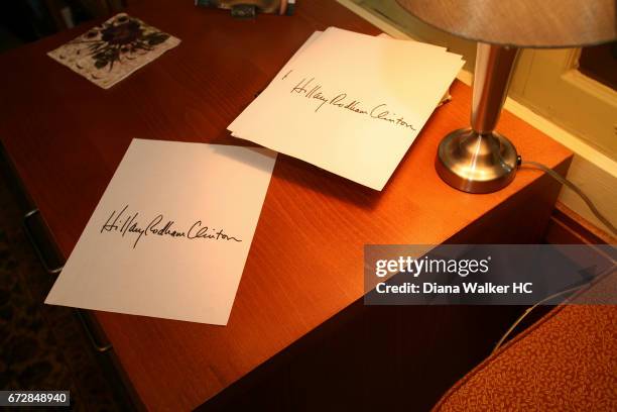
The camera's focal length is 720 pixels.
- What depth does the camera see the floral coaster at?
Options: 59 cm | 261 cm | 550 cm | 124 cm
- 124 cm
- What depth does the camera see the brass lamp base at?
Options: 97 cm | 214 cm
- 97 cm
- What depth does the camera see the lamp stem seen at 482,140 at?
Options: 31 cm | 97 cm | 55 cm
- 97 cm
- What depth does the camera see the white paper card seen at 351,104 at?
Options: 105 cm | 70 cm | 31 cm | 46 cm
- 105 cm
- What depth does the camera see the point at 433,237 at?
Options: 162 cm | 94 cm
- 94 cm
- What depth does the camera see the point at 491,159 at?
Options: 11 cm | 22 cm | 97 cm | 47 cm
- 97 cm
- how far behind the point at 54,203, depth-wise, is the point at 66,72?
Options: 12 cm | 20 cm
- 20 cm
